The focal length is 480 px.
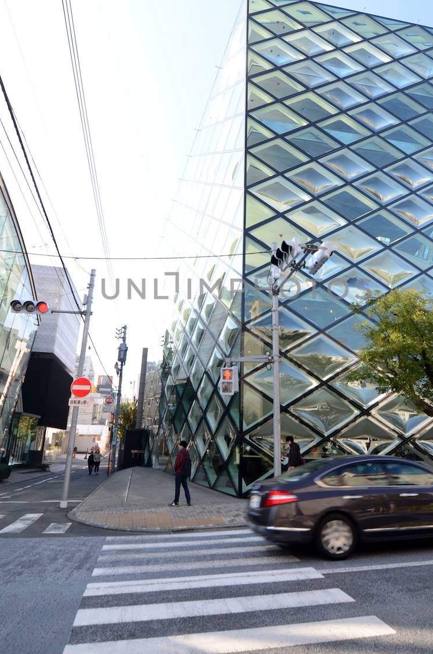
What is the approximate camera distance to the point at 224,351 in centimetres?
1908

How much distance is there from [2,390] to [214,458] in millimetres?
15277

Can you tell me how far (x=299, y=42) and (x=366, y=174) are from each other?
8078 millimetres

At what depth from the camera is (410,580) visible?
6007mm

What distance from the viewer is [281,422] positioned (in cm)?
1710

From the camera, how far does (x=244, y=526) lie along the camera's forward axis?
1086cm

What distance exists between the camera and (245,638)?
14.6 ft

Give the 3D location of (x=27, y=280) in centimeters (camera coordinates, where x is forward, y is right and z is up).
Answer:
(3047, -1193, 306)

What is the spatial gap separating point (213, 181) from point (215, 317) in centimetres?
773

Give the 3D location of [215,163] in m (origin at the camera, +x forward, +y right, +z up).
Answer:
(23.90, -0.02, 8.49)

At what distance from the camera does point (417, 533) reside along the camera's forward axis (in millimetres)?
7393

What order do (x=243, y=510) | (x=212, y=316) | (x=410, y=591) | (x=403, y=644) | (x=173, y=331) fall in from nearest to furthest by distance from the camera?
(x=403, y=644)
(x=410, y=591)
(x=243, y=510)
(x=212, y=316)
(x=173, y=331)

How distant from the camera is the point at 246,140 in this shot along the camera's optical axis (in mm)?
19827

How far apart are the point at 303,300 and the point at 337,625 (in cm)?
1465

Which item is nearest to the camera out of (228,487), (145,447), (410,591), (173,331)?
(410,591)

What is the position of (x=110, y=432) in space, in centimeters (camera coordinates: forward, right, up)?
(6913, -1488, -1457)

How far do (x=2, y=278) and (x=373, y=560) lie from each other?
22.4 meters

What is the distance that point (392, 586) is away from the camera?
5834mm

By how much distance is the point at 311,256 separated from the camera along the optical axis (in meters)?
12.3

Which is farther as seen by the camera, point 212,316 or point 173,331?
point 173,331

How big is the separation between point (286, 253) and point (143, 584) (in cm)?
880

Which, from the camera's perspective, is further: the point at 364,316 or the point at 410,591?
the point at 364,316

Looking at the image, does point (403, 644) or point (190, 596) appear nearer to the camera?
point (403, 644)
